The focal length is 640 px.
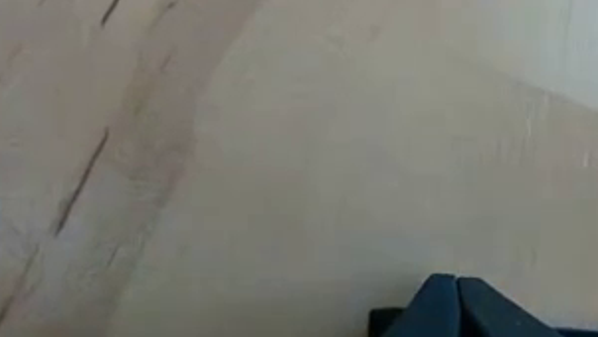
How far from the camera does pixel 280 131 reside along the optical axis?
0.115 meters

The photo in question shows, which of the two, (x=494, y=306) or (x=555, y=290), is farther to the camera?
(x=555, y=290)

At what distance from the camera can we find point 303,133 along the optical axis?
11.6cm

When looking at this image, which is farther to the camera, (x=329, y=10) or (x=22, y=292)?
(x=329, y=10)

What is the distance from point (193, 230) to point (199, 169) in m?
0.010

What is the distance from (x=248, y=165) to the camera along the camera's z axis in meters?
0.113

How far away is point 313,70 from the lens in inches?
4.70

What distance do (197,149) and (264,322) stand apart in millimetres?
31

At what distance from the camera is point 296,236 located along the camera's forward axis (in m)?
0.112

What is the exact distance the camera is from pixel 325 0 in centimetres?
12.3

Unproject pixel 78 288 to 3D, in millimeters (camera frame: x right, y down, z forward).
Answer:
(-33, 18, 104)

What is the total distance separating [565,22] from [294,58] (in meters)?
0.061

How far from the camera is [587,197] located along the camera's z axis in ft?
0.411

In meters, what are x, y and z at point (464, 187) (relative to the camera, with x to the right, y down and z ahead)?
(0.032, 0.004, 0.120)

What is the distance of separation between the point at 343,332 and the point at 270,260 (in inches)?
0.69

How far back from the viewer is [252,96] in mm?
116

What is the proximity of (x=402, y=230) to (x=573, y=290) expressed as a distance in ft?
0.124

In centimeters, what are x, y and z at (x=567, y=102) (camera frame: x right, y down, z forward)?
(5.6, -1.4, 13.0)

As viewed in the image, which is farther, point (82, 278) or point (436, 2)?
point (436, 2)

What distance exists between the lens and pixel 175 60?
0.376ft
